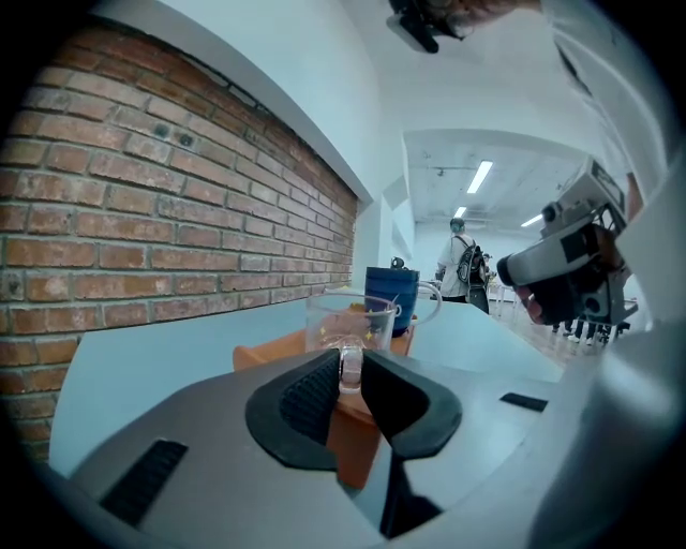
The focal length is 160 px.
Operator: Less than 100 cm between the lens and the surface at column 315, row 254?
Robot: Yes.
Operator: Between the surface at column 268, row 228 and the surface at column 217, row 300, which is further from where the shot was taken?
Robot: The surface at column 268, row 228.
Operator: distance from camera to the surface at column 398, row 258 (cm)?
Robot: 260.6 cm.
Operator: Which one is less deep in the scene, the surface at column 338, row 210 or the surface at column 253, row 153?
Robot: The surface at column 253, row 153.
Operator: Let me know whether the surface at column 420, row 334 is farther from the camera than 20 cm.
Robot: Yes.
